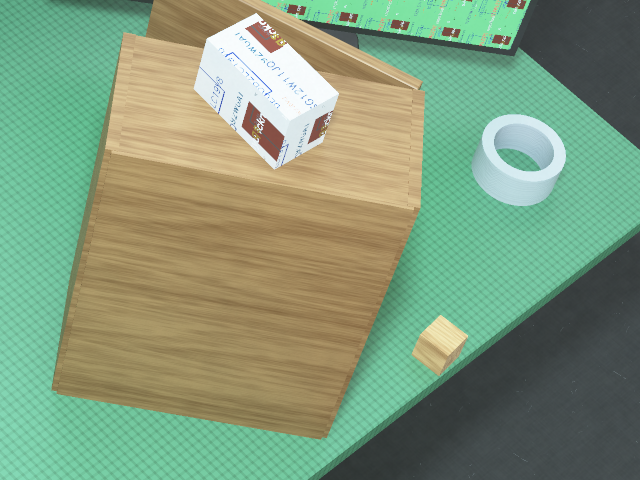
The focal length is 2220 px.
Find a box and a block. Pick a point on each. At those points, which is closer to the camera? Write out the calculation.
Box: at (265, 90), depth: about 206.6 cm
Block: at (439, 345), depth: about 249.0 cm
Comparison: 206.6 < 249.0
Answer: box
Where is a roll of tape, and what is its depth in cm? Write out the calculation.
Pixel: (509, 177)
Opposite edges: (480, 140), (556, 178)
Span in the image = sqrt((556 - 480)^2 + (178 - 140)^2) = 85 px
True span: about 10.2 cm
Distance = focal length * true span / span in the image = 2220 * 10.2 / 85 = 266.4 cm
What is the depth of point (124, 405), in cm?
239.7
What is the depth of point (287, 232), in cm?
215.1
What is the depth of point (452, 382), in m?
3.272
